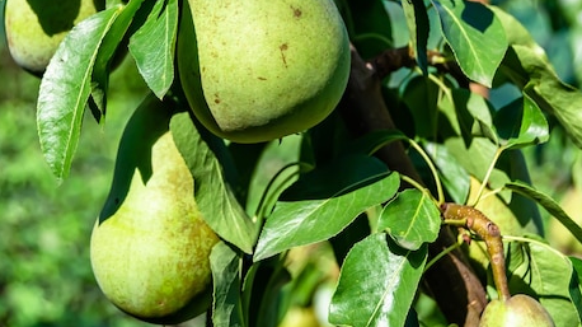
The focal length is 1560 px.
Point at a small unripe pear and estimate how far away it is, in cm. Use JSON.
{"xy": [154, 228], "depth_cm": 72.2}
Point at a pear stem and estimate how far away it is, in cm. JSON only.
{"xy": [486, 236], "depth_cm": 66.0}
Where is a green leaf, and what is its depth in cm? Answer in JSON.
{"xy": [69, 90], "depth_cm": 67.2}
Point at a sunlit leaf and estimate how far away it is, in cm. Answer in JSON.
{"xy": [212, 186], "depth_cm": 71.2}
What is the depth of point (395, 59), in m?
0.747
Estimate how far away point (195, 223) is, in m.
0.727
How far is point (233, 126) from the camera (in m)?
0.644
